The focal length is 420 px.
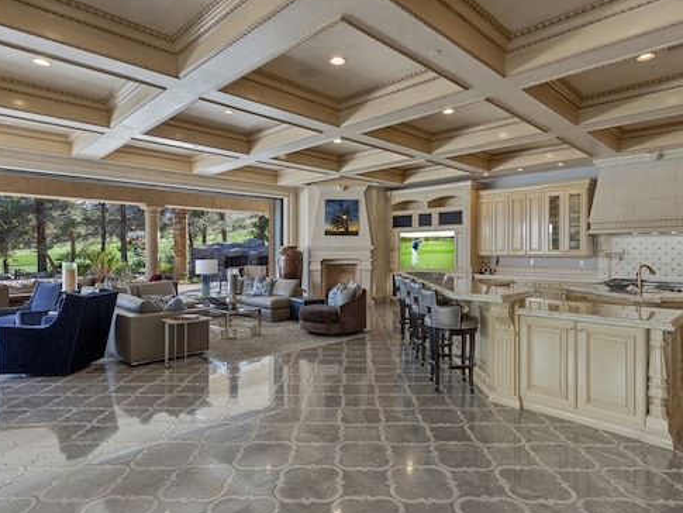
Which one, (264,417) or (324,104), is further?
(324,104)

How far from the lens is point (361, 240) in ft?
34.6

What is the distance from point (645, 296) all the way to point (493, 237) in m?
4.27

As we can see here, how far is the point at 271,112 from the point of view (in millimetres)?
4957

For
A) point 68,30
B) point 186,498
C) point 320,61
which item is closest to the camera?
point 186,498

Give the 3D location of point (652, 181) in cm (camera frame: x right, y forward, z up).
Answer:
(495, 656, 120)

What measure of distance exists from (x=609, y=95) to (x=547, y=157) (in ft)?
8.11

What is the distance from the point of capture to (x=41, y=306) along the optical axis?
20.1 feet

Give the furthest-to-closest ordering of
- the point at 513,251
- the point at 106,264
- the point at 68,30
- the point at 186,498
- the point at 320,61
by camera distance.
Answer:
the point at 106,264
the point at 513,251
the point at 320,61
the point at 68,30
the point at 186,498

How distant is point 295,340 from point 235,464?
12.0 feet

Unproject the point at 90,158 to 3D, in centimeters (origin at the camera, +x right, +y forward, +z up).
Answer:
(-445, 742, 174)

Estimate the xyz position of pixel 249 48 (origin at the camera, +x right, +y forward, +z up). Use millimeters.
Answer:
(-749, 3389, 1707)

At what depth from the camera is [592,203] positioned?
7383 millimetres

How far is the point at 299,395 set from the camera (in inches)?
161

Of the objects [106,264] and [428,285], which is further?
[106,264]

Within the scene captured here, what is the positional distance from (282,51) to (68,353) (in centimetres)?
400

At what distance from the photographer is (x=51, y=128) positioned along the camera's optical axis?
674 cm

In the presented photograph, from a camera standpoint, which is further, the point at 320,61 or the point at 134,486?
the point at 320,61

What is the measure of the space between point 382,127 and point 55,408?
4826 millimetres

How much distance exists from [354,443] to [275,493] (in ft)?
2.57

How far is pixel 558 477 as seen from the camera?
2.61m

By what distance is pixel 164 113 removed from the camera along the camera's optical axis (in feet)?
16.5

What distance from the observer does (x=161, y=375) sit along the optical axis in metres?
4.73
